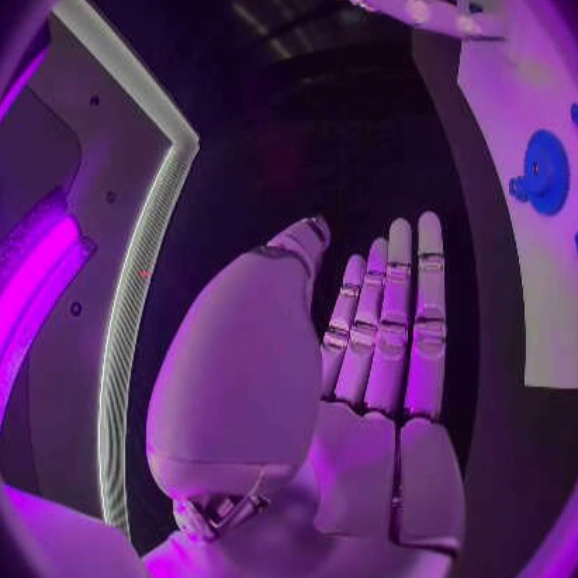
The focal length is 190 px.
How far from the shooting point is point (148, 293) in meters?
1.175

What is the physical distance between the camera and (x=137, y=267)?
114.5 centimetres

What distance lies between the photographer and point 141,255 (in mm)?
1172

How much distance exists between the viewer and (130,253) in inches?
44.00

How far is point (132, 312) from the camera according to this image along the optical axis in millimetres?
1097

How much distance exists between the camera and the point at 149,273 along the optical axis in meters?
1.200

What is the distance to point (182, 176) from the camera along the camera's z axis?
1.413 metres
